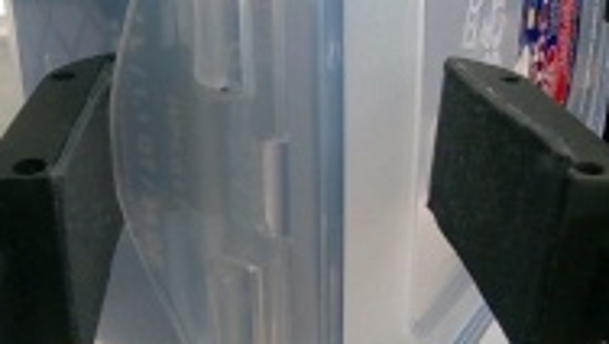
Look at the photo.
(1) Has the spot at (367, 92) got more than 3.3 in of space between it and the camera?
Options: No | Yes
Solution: Yes
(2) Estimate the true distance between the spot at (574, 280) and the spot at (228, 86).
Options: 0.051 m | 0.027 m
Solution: 0.051 m
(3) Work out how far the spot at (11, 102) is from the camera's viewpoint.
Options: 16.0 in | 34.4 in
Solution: 16.0 in
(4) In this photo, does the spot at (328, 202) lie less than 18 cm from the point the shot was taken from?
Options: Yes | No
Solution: Yes
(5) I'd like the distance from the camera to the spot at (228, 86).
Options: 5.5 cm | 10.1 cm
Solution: 10.1 cm
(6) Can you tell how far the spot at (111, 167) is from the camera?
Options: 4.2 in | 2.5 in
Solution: 4.2 in
